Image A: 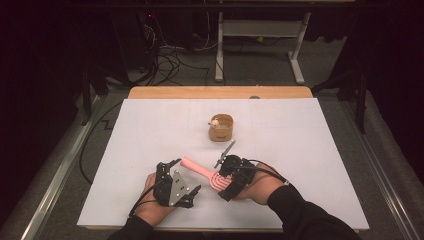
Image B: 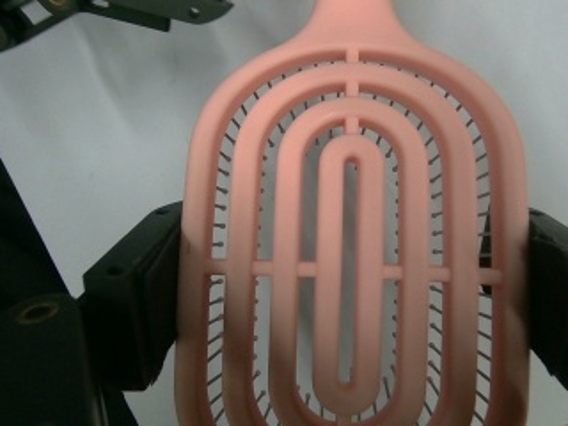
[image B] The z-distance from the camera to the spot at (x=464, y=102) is 78 mm.
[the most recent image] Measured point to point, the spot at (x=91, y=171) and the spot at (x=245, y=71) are 100 mm apart.
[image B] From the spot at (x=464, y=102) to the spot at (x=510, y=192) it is 21 mm.
